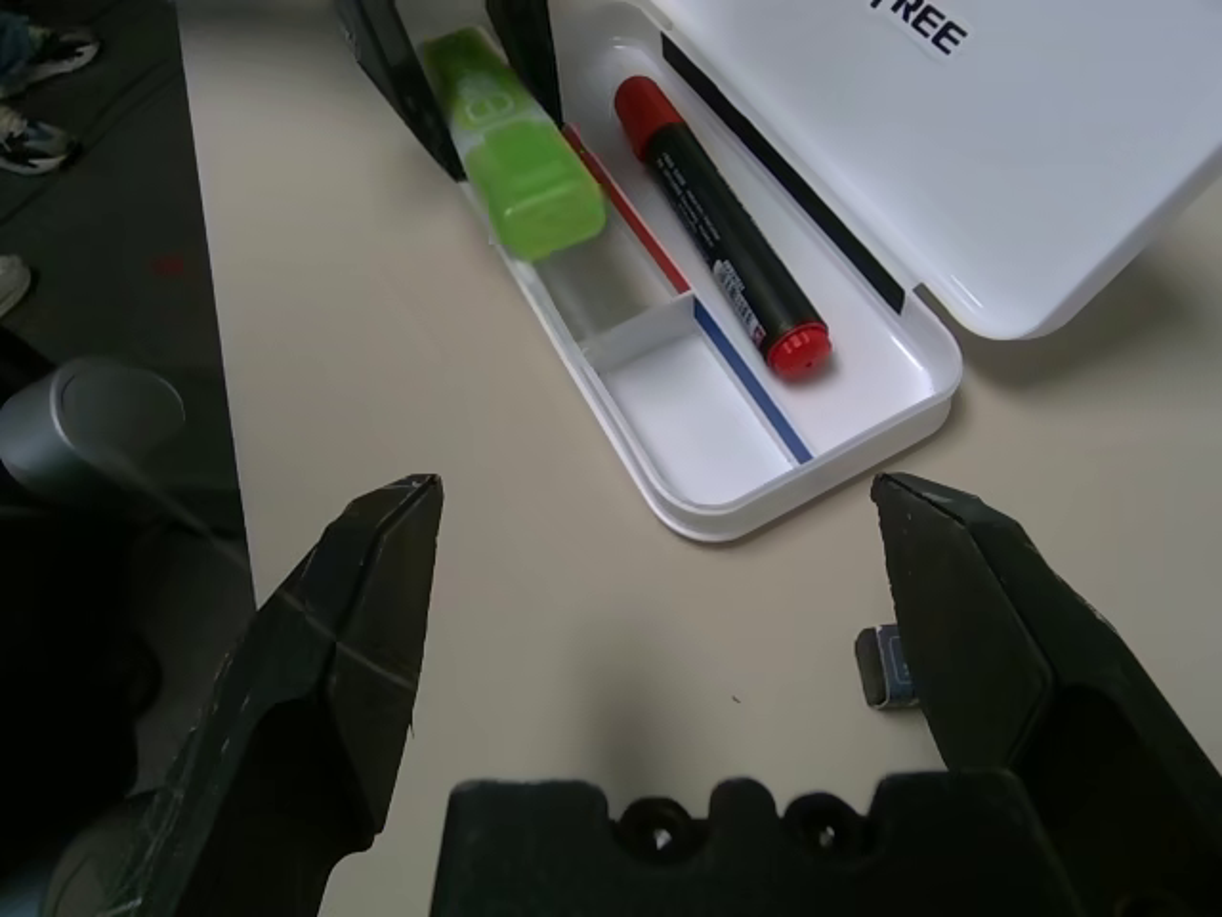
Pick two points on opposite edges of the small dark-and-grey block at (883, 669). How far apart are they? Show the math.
Real size ≈ 1.7 cm
Edges: (872, 629), (895, 709)
Apparent size = √((895 - 872)² + (709 - 629)²) = 83 px
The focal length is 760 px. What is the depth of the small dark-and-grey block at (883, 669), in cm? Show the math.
Distance = focal length × real size / apparent size = 760 × 1.7 / 83 = 15.6 cm
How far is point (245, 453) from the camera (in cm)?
21.9
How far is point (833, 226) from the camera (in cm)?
21.7
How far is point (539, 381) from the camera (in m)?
0.22
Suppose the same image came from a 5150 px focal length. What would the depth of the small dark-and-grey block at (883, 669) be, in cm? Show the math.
Distance = focal length × real size / apparent size = 5150 × 1.7 / 83 = 105.5 cm
